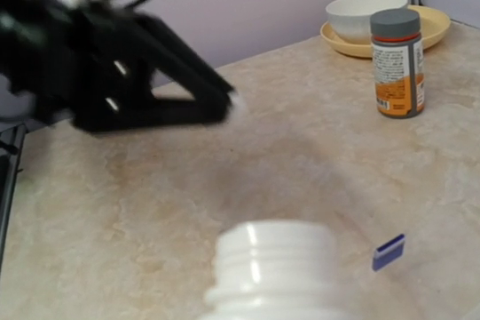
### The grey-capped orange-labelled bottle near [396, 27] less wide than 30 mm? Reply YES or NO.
NO

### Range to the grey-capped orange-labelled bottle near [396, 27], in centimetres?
~42.6 cm

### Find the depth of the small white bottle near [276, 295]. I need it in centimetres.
~7.4 cm

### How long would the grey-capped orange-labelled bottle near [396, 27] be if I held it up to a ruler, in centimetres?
~11.4 cm

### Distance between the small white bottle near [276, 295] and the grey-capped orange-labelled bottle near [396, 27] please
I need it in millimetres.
~395 mm

